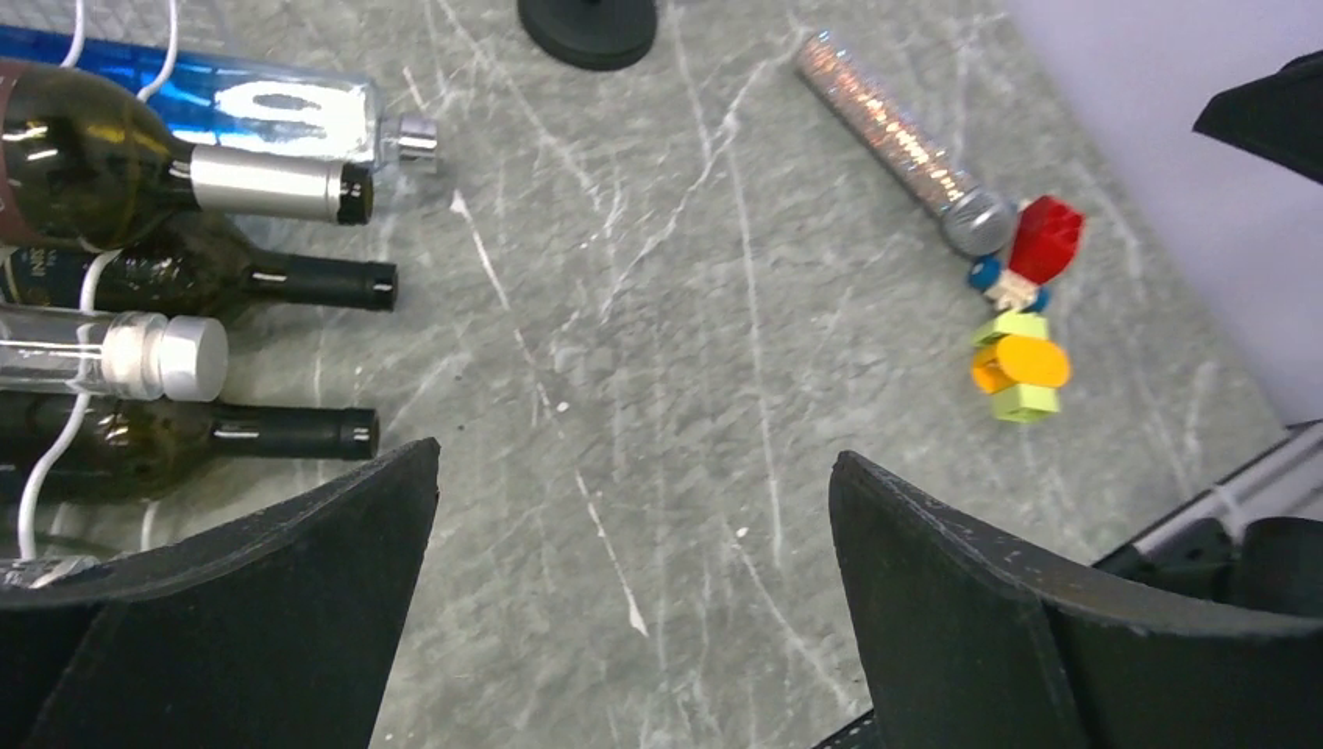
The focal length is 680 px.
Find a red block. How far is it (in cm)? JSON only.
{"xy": [1049, 230], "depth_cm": 51.6}
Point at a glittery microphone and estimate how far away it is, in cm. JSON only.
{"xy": [975, 217], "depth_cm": 53.1}
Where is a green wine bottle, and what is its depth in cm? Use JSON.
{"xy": [195, 272], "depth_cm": 35.0}
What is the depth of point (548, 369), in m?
0.448
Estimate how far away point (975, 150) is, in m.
0.616
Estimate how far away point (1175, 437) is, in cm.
56.2
